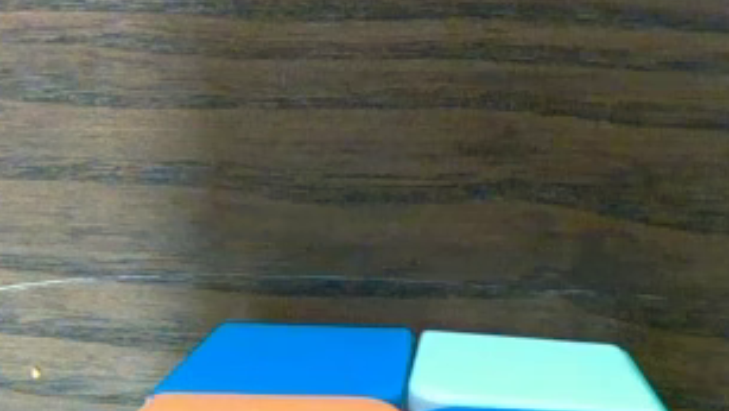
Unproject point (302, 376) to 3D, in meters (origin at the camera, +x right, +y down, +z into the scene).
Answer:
(-0.006, 0.018, 0.080)

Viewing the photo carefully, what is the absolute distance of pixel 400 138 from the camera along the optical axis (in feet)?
0.310

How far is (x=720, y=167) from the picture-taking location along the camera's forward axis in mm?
88

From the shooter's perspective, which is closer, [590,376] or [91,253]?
[590,376]

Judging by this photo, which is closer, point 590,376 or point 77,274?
point 590,376

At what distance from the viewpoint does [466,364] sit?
84 millimetres

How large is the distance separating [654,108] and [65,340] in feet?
0.267

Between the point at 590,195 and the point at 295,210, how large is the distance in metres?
0.036

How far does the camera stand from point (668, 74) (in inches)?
3.47

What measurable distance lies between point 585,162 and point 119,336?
6.4 centimetres

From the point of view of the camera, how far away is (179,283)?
0.101m

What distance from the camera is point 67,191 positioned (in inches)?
4.06

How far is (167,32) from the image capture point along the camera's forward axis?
0.099 metres

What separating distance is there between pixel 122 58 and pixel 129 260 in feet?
0.084

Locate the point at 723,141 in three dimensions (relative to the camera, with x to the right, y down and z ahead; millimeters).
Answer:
(41, -7, 88)

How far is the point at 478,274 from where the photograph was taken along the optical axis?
0.309 feet

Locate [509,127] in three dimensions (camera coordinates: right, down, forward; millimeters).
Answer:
(17, -9, 92)

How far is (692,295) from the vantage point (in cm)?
9.0

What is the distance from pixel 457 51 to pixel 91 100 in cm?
4.7

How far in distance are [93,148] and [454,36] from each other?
4.8 centimetres
